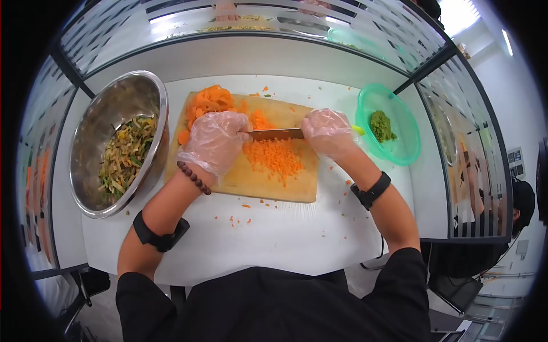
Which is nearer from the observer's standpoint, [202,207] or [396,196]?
[396,196]

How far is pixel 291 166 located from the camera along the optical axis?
0.350 metres

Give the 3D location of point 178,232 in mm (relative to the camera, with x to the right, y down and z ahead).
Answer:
(-191, 94, 268)

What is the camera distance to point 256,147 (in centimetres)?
34.0

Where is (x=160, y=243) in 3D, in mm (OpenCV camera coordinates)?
(-190, 97, 208)

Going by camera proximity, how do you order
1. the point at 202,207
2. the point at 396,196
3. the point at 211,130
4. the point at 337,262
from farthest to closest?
the point at 337,262 > the point at 202,207 > the point at 396,196 > the point at 211,130

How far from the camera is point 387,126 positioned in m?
0.431

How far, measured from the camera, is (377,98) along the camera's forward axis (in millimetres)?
421

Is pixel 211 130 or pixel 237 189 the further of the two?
pixel 237 189

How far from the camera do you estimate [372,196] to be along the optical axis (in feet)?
0.958

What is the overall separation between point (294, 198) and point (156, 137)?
0.269 meters

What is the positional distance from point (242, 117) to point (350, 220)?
31.6cm

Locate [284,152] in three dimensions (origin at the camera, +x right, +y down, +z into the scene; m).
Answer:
(0.002, -0.057, 0.349)

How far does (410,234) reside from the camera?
0.863 feet

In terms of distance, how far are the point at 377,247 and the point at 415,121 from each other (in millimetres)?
386

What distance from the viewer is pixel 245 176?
32.9 cm

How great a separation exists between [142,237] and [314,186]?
32.5cm

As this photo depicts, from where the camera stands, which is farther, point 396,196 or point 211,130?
point 396,196

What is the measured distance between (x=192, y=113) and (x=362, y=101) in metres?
0.382

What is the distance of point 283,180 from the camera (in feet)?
1.123

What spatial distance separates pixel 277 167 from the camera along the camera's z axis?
1.118 feet

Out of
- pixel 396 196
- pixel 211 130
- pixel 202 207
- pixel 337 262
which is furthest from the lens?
pixel 337 262

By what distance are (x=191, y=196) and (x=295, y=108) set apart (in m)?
0.289
